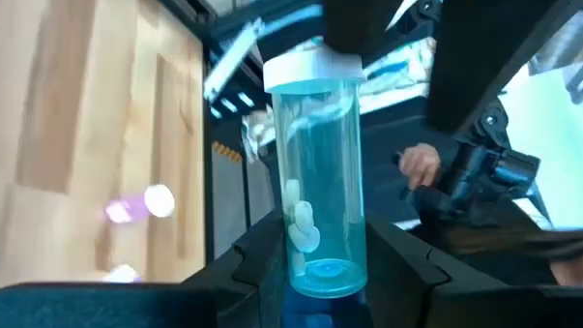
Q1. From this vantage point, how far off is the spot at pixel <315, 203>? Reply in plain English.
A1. About 8.8 centimeters.

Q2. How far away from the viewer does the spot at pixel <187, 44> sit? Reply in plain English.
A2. Its depth is about 48.8 centimeters.

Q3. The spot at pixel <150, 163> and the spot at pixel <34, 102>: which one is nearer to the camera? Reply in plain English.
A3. The closer one is the spot at pixel <34, 102>.

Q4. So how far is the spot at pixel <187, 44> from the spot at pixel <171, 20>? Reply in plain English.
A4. I'd say 3.8 centimeters.

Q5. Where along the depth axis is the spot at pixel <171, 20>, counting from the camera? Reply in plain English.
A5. About 46.6 centimeters.

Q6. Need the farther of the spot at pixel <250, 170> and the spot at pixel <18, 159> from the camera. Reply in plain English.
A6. The spot at pixel <250, 170> is further.

